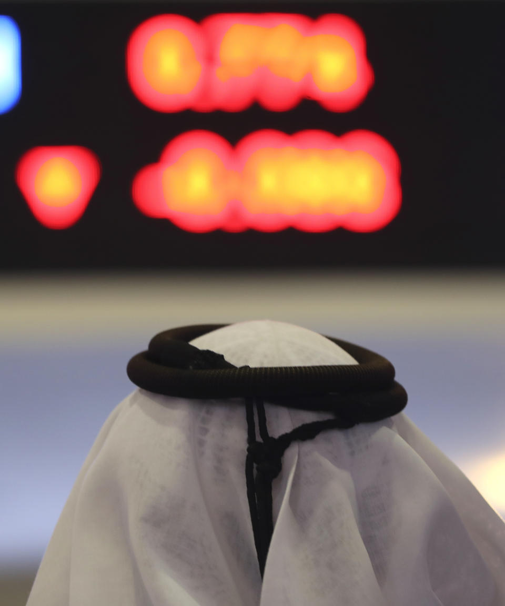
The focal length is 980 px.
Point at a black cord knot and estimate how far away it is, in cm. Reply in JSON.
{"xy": [266, 457], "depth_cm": 68.4}
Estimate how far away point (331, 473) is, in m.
0.695
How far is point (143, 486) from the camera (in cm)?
68.5
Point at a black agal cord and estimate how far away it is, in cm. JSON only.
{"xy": [272, 387], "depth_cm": 69.4}
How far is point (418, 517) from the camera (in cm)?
68.9
